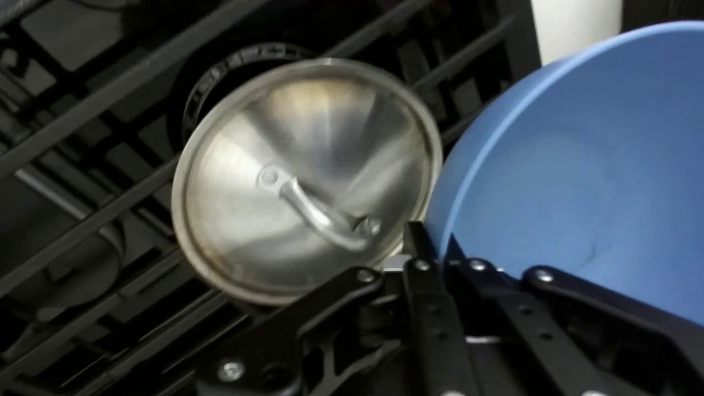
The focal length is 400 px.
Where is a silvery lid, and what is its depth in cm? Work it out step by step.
Location: (308, 126)
Edge pixels: (176, 235), (431, 116)
Apparent span = √((431 - 176)² + (235 - 116)²) = 281 px
Actual span ≈ 18.3 cm
Depth = focal length · actual span / apparent span = 400 · 18.3 / 281 = 26.0 cm
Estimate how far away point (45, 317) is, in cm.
29.3
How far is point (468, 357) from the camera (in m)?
0.080
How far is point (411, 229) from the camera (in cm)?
16.1
